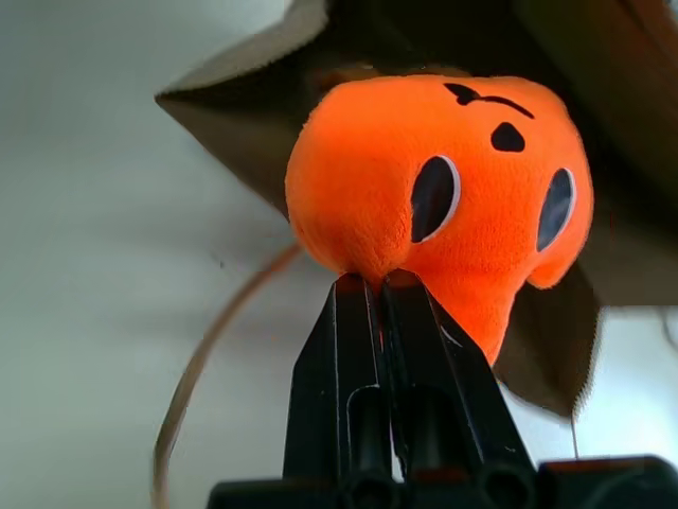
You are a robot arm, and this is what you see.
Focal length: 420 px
Question: Give me the depth of the spot at pixel (446, 146). Report lengths in centimetres. Round it.
Answer: 10 cm

Question: The spot at pixel (325, 335) is how far from the camera? Report lengths in centimetres. Round it.
Answer: 8 cm

Question: Camera-to-spot at pixel (446, 279) range? Report lengths in centimetres. Round it.
Answer: 10 cm

Question: Distance from camera: which is greater, the spot at pixel (369, 397) or the spot at pixel (556, 225)?
Answer: The spot at pixel (556, 225)

Question: How far does the spot at pixel (514, 91) lie from the point of view of this shot? Report lengths in centimetres. Round it.
Answer: 11 cm

Question: what's the real distance the spot at pixel (476, 318) to the spot at pixel (325, 335)
Report lengths in centimetres. Round it.
Answer: 5 cm

Question: Depth estimate for the spot at pixel (476, 318), please. Report lengths in centimetres. Round it.
Answer: 11 cm

Question: Estimate how far the spot at pixel (369, 397) lies from the spot at pixel (556, 225) in the physical scene. Report lengths in centimetres. Round it.
Answer: 7 cm

